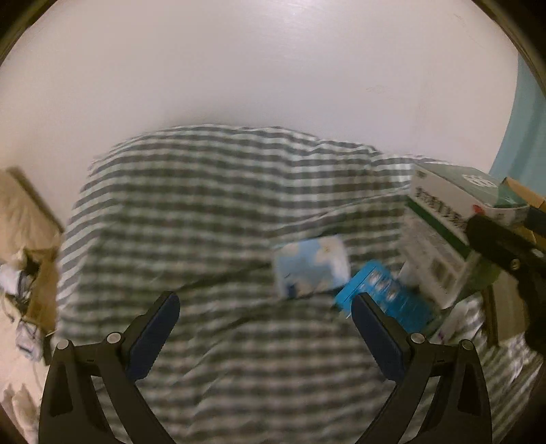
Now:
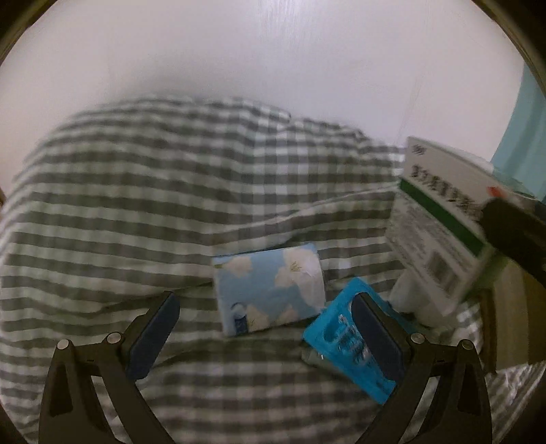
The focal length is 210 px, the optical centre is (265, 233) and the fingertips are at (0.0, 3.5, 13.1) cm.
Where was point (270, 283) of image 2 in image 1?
[311, 262]
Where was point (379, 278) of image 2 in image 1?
[390, 261]
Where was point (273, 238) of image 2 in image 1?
[310, 232]
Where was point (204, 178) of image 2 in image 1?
[259, 190]
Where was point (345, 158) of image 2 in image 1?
[361, 171]
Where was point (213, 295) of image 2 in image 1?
[270, 272]
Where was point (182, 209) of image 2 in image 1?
[245, 212]
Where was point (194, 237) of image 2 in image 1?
[255, 232]
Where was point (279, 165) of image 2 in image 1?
[311, 179]
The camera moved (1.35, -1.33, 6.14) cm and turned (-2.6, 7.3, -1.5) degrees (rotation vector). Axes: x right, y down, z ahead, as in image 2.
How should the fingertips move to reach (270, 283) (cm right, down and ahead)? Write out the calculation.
In image 1: (311, 262)
Lens distortion: small
With the camera's turn undone = (311, 262) rotated by (2.6, -7.3, 1.5) degrees = (283, 253)
Disparity in y = 253 - 283 = -30 px
Pixels from centre = 253 - 233 = 20 px
Depth = (focal length * move down - pixels from centre * move ahead) / disparity = (210 * (-1.33) - 20 * 6.14) / (-30) = (-279.3 - 122.8) / (-30) = -402.1 / (-30) = 13.4 cm
Right of the camera = (x - centre x) * depth / focal length = (270 - 265) * 13.4 / 210 = 0.3 cm
Down from the camera = (y - centre y) * depth / focal length = (283 - 233) * 13.4 / 210 = 3.2 cm
Offset = (right, down, depth) - fingertips = (0.3, 3.2, 13.4) - (0.0, 3.5, 13.1) = (0.3, -0.3, 0.3) cm
Would closing now pinch that exact spot? yes
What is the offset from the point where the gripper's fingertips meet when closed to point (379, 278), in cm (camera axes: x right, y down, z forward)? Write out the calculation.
In image 1: (390, 261)
Lens distortion: noticeable, but triangulation still works here
With the camera's turn undone = (390, 261) rotated by (2.6, -7.3, 1.5) degrees = (355, 253)
Disparity in y = 253 - 278 = -25 px
Pixels from centre = 253 - 233 = 20 px
Depth = (focal length * move down - pixels from centre * move ahead) / disparity = (210 * (-1.33) - 20 * 6.14) / (-25) = (-279.3 - 122.8) / (-25) = -402.1 / (-25) = 16.1 cm
Right of the camera ≈ 9.9 cm
Down from the camera ≈ 4.0 cm
Offset = (right, down, depth) - fingertips = (9.9, 4.0, 16.1) - (0.0, 3.5, 13.1) = (9.9, 0.5, 3.0) cm
Would closing now pinch that exact spot? no
